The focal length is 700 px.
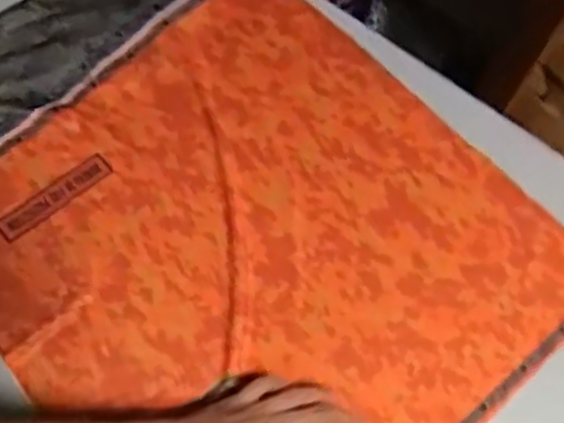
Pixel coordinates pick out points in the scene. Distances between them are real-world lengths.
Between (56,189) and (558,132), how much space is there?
2.215 feet

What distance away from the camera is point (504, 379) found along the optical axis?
2.086 ft

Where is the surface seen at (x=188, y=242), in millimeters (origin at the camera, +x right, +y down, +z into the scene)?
(-94, 31, 693)

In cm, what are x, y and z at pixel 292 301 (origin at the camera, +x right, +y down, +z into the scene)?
(0.9, 8.7, 67.2)

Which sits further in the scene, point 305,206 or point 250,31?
point 250,31

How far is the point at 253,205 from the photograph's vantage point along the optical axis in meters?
0.706

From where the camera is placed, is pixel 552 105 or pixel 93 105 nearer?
pixel 93 105

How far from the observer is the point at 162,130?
2.449 feet

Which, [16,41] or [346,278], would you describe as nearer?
[346,278]

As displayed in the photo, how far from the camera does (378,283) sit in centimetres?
67.7

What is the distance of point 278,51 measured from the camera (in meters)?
0.808

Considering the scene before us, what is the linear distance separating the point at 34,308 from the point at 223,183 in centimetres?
22.4

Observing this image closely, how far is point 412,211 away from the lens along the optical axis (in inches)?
27.92

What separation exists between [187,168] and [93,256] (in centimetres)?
13.8

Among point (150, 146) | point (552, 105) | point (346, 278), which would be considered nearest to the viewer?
point (346, 278)

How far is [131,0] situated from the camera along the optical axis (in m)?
0.781

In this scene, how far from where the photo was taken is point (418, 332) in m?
0.657

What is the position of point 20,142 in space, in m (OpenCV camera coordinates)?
(-0.270, -0.071, 0.719)

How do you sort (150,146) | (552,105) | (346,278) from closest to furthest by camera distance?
(346,278), (150,146), (552,105)

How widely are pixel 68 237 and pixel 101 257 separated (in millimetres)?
40

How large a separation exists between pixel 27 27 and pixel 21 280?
0.292 metres

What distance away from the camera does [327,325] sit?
66.7 cm

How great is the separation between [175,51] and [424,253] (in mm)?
347
